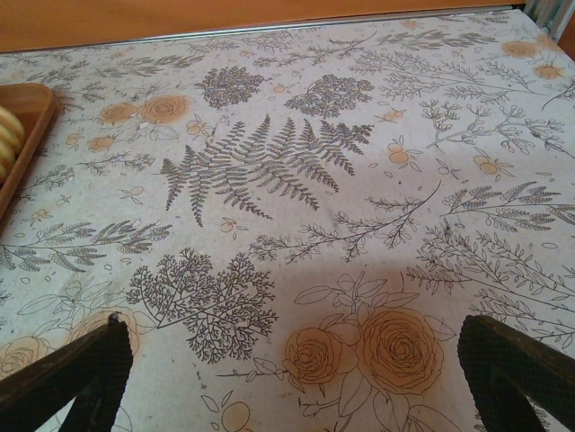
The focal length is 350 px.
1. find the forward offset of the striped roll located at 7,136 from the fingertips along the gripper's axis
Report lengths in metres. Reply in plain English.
In the gripper's forward direction, the gap from the tips to the striped roll located at 7,136 measures 0.167m.
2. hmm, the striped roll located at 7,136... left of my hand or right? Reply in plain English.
In this image, the striped roll located at 7,136 sits on the gripper's left.
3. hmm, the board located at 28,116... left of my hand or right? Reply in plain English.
In the photo, the board located at 28,116 is found to the left of the gripper.
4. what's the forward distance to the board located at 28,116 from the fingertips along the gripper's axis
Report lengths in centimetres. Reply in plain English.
Projected onto the approach axis, the distance from the fingertips to the board located at 28,116 comes to 22.2cm.
